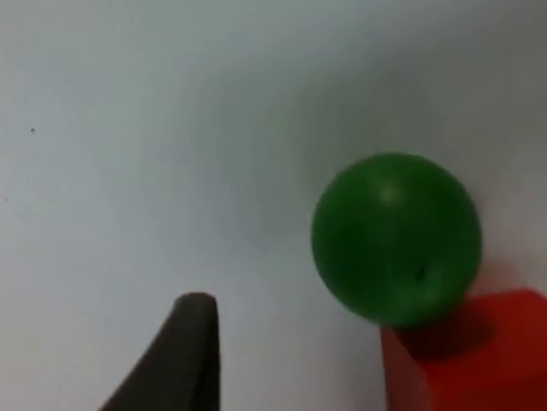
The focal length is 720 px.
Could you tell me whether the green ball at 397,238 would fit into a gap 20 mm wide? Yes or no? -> No.
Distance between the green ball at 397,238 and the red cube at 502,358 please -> About 41 mm.
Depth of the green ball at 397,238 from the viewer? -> About 178 mm.
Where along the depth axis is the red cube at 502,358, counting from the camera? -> About 183 mm.
